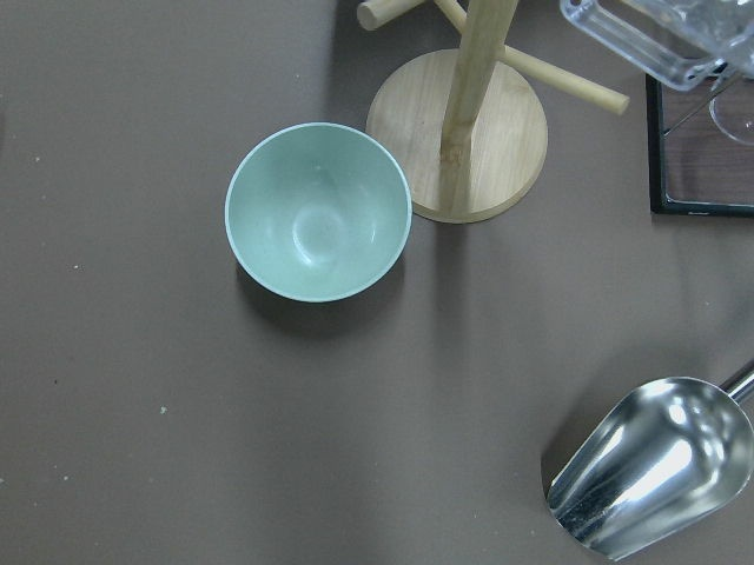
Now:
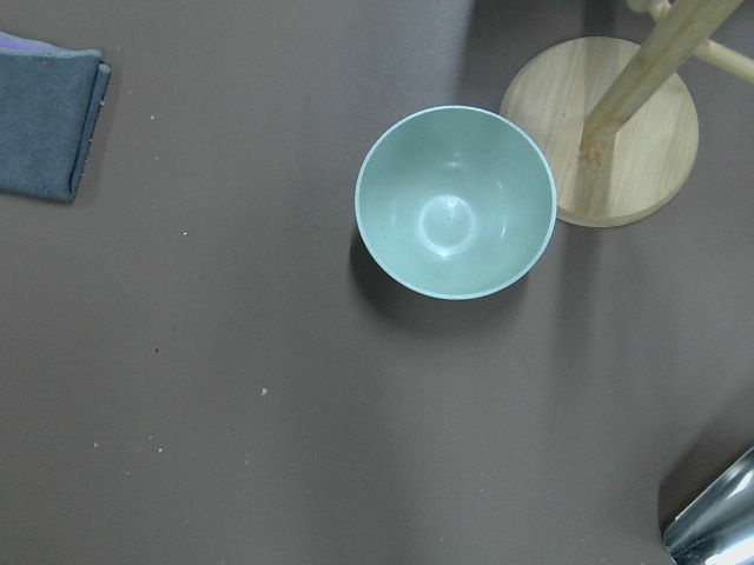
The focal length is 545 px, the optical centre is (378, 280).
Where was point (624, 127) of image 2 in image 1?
[476, 129]
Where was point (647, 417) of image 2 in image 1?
[524, 393]
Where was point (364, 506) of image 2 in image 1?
[267, 509]
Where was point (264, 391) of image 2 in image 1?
[163, 409]
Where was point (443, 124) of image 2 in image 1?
[305, 140]
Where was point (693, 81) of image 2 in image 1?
[539, 82]
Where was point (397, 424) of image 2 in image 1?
[293, 427]
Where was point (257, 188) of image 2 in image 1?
[143, 217]
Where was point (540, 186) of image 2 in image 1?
[397, 189]
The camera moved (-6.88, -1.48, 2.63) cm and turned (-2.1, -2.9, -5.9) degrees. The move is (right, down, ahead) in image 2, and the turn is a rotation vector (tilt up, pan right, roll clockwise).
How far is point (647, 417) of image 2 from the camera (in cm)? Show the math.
Match in image 1: (524, 393)
Lens distortion: small
Corrected for the turn = (524, 393) rotated by (2.1, 2.9, 5.9) degrees = (541, 390)
Parallax in x = 541 - 647 = -106 px
Pixels from centre = 541 - 378 = 163 px
Depth = (focal length * move right - pixels from centre * move ahead) / parallax = (545 * (-6.88) - 163 * 2.63) / (-106) = (-3749.6 - 428.69) / (-106) = -4178.29 / (-106) = 39.4 cm
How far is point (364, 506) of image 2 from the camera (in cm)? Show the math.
Match in image 1: (267, 509)
Lens distortion: small
Corrected for the turn = (267, 509) rotated by (2.1, 2.9, 5.9) degrees = (275, 473)
Parallax in x = 275 - 364 = -89 px
Pixels from centre = 275 - 378 = -103 px
Depth = (focal length * move right - pixels from centre * move ahead) / parallax = (545 * (-6.88) - (-103) * 2.63) / (-89) = (-3749.6 - (-270.89)) / (-89) = -3478.71 / (-89) = 39.1 cm
